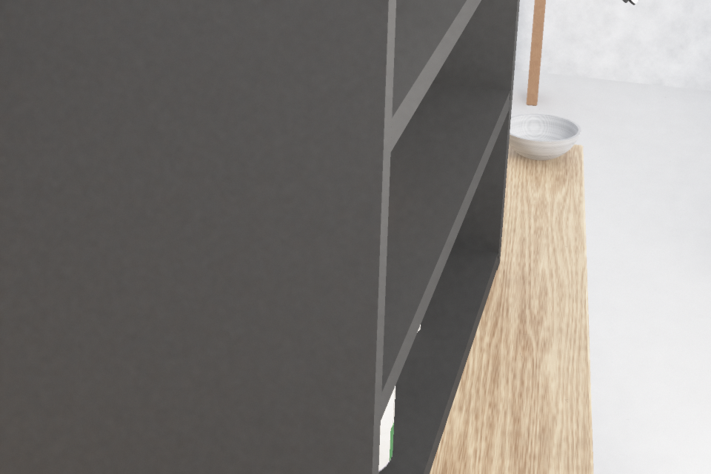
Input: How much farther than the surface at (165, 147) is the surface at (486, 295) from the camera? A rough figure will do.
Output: about 494 mm
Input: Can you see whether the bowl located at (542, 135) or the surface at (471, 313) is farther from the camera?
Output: the bowl located at (542, 135)
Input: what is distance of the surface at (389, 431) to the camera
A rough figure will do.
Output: about 886 mm
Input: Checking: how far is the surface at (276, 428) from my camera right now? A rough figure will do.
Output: about 701 mm
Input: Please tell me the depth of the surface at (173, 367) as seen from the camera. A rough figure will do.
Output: about 700 mm
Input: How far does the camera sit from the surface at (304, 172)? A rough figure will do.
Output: about 639 mm
